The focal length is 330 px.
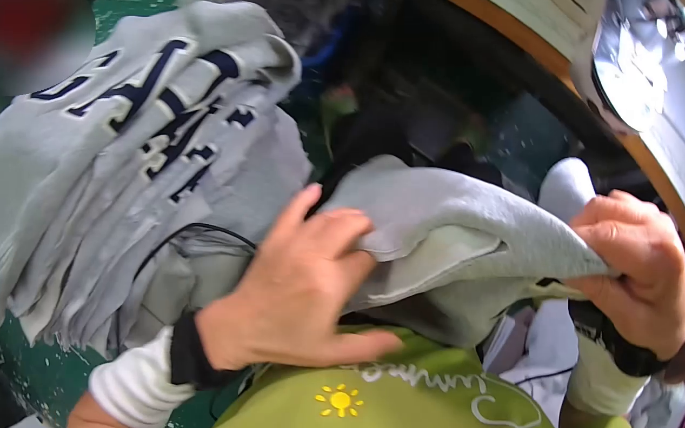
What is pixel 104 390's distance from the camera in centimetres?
18.5

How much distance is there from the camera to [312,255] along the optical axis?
0.219 metres

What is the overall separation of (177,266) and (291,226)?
0.236 metres

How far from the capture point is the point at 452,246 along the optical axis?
0.180 metres

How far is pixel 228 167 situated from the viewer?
414 millimetres

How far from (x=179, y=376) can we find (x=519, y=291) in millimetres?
227

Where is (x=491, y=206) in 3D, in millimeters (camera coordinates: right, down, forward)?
(81, -6, 169)

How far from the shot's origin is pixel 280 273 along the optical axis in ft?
0.707

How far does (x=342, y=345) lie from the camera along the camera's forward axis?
201 millimetres

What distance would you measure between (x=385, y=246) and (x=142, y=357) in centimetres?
20.2

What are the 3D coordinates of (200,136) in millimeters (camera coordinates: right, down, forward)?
(-142, -83, 312)

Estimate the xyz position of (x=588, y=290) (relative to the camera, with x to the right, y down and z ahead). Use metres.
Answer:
(0.129, 0.034, 0.134)

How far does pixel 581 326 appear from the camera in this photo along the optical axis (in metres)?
0.195

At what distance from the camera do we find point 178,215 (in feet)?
1.215

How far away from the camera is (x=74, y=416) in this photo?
166mm

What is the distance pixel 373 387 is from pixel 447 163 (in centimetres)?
86.3
